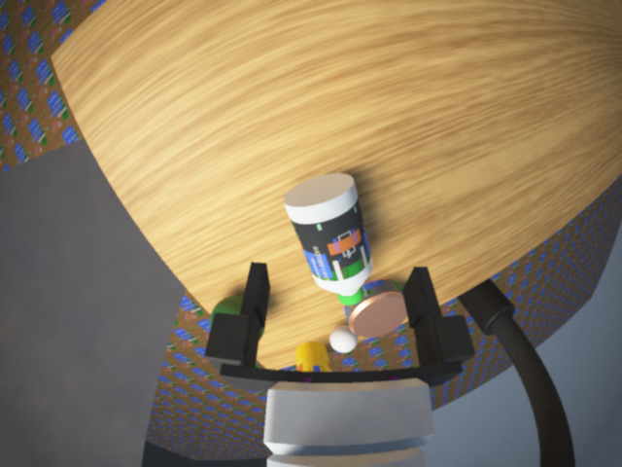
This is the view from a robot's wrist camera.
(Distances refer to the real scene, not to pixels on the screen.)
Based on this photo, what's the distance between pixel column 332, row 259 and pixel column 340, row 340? 16.3 centimetres.
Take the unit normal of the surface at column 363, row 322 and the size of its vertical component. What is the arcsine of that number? 90°.
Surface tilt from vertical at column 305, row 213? 59°.
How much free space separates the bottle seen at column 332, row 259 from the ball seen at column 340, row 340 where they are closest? 7.5 centimetres.
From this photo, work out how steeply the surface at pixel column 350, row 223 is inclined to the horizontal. 30°.
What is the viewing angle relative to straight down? 30°.
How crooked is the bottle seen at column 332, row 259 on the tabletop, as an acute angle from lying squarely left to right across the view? 72°.
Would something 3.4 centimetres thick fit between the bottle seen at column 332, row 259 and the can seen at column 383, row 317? No.
